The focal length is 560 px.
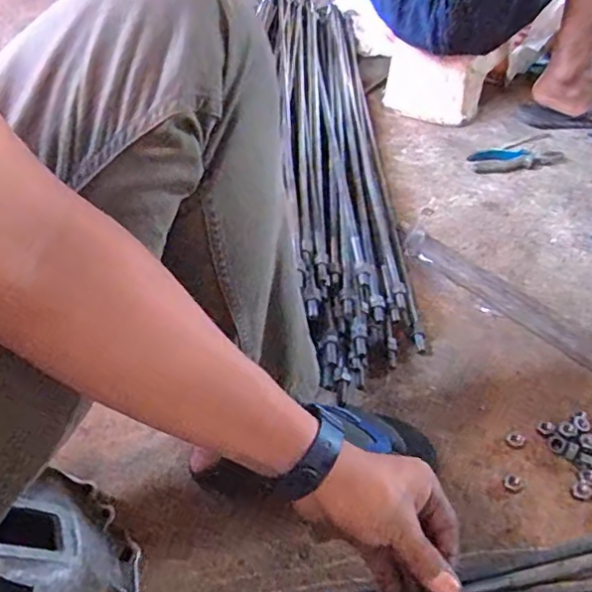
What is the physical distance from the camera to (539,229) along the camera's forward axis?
93.7 centimetres

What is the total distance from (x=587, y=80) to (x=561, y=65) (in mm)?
58

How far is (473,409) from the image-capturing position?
681mm

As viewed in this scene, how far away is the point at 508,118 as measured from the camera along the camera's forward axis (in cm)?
119.2

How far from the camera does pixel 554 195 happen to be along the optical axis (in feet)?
3.309

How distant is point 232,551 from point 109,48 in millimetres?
474

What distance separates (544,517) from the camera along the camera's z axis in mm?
580

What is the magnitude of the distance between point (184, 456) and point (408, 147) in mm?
789

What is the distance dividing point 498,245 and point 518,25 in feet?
1.414

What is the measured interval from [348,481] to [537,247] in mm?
673

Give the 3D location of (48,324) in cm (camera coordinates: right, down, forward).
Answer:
(-12.6, 1.4, 28.6)

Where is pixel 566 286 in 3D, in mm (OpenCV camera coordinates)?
(400, -14, 834)

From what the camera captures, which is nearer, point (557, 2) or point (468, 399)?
point (468, 399)

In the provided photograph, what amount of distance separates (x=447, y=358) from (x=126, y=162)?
534 mm

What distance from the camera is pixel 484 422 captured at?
0.665 m

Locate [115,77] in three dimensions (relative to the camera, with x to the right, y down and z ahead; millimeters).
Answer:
(-106, -129, 332)

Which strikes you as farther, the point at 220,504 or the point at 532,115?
the point at 532,115

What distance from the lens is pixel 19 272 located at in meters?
0.269

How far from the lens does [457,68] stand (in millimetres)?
1148

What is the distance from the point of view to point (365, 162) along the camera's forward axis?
3.326ft

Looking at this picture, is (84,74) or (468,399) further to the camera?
(468,399)

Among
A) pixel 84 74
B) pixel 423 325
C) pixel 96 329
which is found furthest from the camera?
pixel 423 325

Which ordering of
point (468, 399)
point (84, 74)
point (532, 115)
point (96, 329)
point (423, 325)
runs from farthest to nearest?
point (532, 115) > point (423, 325) > point (468, 399) > point (84, 74) > point (96, 329)
